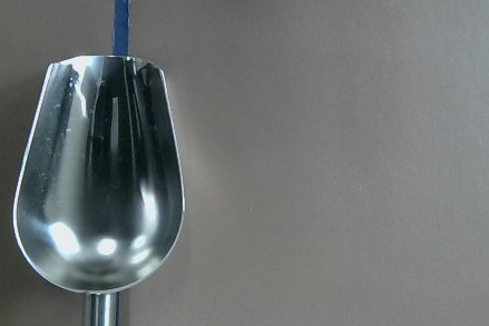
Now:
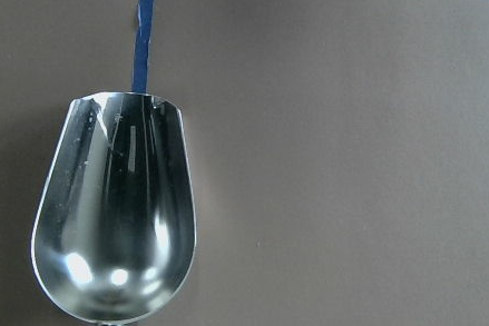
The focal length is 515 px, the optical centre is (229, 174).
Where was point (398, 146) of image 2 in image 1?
[393, 101]
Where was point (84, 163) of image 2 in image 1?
[65, 130]
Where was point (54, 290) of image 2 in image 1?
[38, 261]
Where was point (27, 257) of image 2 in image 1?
[10, 228]
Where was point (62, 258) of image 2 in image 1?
[47, 228]
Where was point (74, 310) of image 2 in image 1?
[60, 281]
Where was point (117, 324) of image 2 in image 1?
[106, 293]
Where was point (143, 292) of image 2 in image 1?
[132, 261]
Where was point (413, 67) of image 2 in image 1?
[407, 17]
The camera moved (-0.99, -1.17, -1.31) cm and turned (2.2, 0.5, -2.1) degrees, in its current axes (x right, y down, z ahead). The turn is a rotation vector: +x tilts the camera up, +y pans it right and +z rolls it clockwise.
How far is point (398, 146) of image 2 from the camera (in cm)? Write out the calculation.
In image 1: (393, 101)
Lens distortion: small
With the camera's turn undone = (393, 101) rotated by (-2.2, -0.5, 2.1) degrees = (390, 127)
Shift in y = 127 - 146 = -19 px
Pixels from centre = 127 - 174 = -47 px
Depth = (focal length * move down - pixels from centre * move ahead) / shift = (515 * (-1.17) - (-47) * (-1.31)) / (-19) = (-602.55 - 61.57) / (-19) = -664.12 / (-19) = 35.0 cm
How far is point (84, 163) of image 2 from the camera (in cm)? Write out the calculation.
In image 1: (65, 130)
Lens distortion: small
With the camera's turn undone = (65, 130) rotated by (-2.2, -0.5, 2.1) degrees = (62, 144)
Shift in x = 62 - 84 = -22 px
Pixels from centre = 62 - 229 = -167 px
Depth = (focal length * move right - pixels from centre * move ahead) / shift = (515 * (-0.99) - (-167) * (-1.31)) / (-22) = (-509.85 - 218.77) / (-22) = -728.62 / (-22) = 33.1 cm
